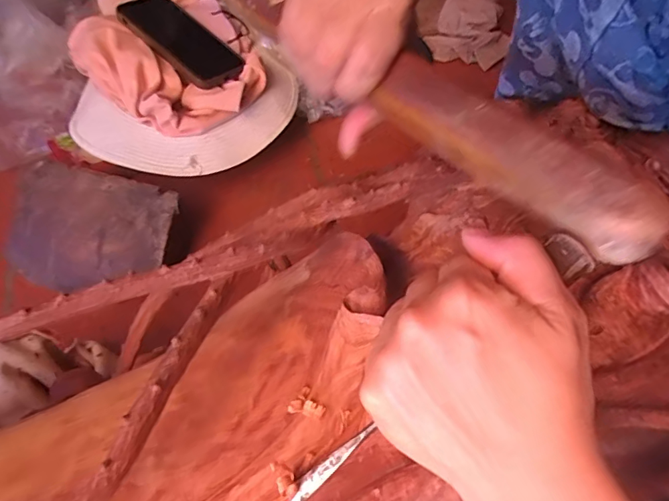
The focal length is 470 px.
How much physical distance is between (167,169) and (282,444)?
1.337 feet

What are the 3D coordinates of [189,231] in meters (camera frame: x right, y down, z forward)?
(-0.191, -0.025, 0.611)

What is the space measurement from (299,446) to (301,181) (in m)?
0.48

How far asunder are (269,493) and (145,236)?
0.38 meters

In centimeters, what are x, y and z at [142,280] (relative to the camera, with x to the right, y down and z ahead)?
(-9.4, 1.5, 22.5)

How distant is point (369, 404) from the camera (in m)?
0.19

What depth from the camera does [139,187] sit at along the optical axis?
1.738 ft

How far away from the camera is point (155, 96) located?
20.03 inches

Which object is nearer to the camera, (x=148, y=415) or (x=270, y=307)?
(x=148, y=415)

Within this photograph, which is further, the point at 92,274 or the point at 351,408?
the point at 92,274

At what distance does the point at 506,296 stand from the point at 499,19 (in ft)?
2.26

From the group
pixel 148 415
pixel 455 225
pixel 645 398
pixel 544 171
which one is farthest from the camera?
pixel 455 225

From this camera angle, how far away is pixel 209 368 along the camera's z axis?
0.800ft

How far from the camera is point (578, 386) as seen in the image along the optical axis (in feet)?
0.57

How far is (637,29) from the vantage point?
276mm

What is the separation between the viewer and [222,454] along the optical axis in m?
0.21

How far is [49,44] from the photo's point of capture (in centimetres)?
58.1

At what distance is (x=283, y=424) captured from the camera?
0.23m

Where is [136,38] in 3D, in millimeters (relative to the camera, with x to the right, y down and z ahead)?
(-236, -252, 554)

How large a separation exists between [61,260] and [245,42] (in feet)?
1.18

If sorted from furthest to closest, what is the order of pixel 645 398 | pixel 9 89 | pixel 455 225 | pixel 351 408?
pixel 9 89
pixel 455 225
pixel 645 398
pixel 351 408

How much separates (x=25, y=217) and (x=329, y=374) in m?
0.47
